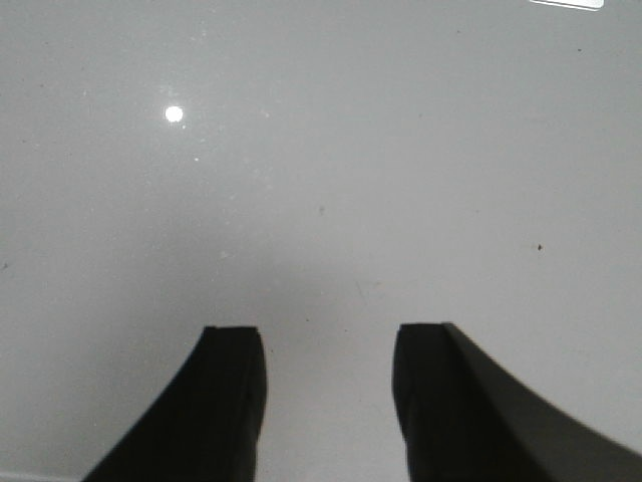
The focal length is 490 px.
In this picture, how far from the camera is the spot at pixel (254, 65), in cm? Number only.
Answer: 37
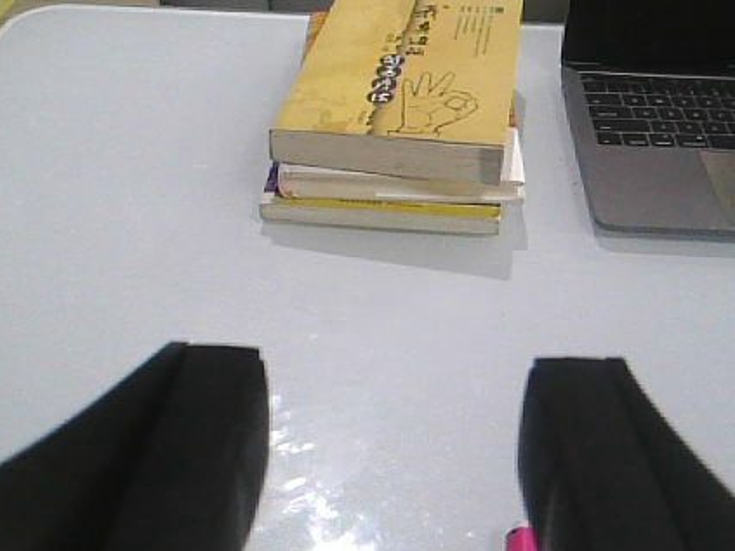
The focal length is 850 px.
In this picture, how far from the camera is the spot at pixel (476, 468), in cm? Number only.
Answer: 42
